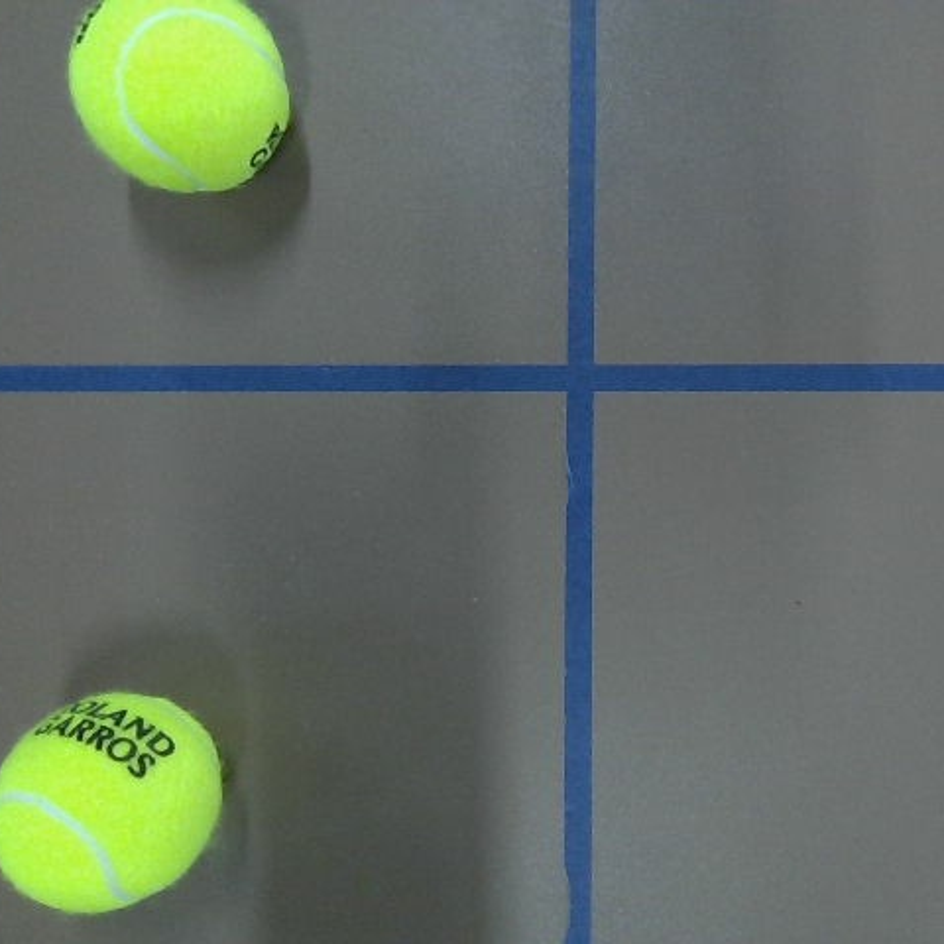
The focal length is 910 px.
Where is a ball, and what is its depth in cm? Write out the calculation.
Location: (103, 805)
Opposite edges: (59, 712), (150, 893)
Span in pixels = sqrt((150 - 59)**2 + (893 - 712)**2) = 203 px
Real span ~ 6.5 cm
Depth = focal length * real span / span in pixels = 910 * 6.5 / 203 = 29.1 cm
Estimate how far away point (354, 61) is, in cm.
34.4
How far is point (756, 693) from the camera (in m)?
0.338
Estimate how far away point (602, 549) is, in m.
0.339
